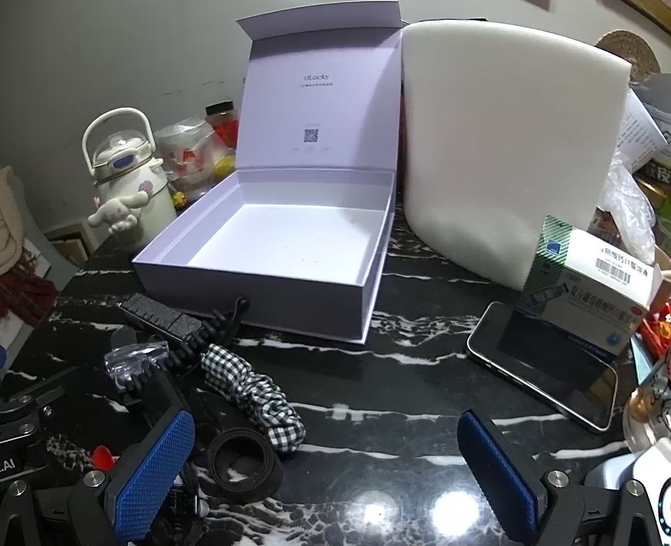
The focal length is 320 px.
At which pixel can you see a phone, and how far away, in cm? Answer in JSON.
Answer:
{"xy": [546, 366], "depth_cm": 20.9}

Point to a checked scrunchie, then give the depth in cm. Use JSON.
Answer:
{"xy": [255, 397], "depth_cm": 17.4}

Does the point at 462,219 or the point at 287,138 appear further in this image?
the point at 287,138

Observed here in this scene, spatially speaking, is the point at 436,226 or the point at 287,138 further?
the point at 287,138

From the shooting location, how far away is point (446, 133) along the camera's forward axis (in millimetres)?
287

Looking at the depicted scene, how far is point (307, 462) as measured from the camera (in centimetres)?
17.4

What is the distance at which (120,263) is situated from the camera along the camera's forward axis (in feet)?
1.24

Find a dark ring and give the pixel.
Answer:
(244,462)

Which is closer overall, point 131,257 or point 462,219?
point 462,219

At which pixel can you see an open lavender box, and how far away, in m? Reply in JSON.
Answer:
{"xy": [276, 262], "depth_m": 0.338}

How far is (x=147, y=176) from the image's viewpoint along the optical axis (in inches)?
13.22

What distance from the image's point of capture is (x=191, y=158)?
1.536 ft

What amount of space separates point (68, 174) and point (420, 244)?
1.01 meters

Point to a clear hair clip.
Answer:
(138,358)

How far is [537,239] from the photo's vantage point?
25.1 centimetres

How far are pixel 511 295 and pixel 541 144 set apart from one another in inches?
5.90

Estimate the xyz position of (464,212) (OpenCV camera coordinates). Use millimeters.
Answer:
(129, -64, 302)

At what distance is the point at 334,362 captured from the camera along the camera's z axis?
0.776ft

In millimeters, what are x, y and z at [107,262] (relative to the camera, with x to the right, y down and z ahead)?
(-330, -26, 381)

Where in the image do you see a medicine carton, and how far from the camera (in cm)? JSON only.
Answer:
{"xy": [587, 287], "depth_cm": 20.0}

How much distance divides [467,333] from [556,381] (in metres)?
0.09

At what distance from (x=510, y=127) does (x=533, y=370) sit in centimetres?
19.9

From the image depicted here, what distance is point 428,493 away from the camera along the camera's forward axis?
152 millimetres
